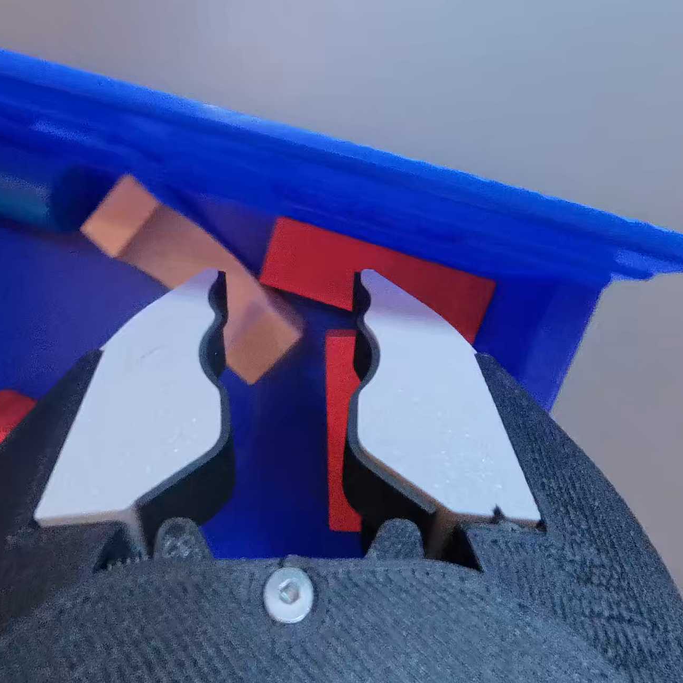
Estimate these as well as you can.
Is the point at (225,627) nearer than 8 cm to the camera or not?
yep
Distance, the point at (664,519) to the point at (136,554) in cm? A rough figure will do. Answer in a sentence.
The point at (664,519) and the point at (136,554) sit about 24 cm from each other.
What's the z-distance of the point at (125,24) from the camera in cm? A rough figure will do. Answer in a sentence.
The camera is separated from the point at (125,24) by 16 cm.
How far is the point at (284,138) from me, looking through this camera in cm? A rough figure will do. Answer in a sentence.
From the viewpoint of this photo, the point at (284,138) is 8 cm away.
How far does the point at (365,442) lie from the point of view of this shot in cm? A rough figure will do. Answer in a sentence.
The camera is separated from the point at (365,442) by 8 cm.
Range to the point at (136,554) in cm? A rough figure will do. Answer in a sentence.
The distance from the camera to the point at (136,554) is 6 cm.
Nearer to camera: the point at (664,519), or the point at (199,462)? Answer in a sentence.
Checking the point at (664,519) against the point at (199,462), the one with less depth is the point at (199,462).
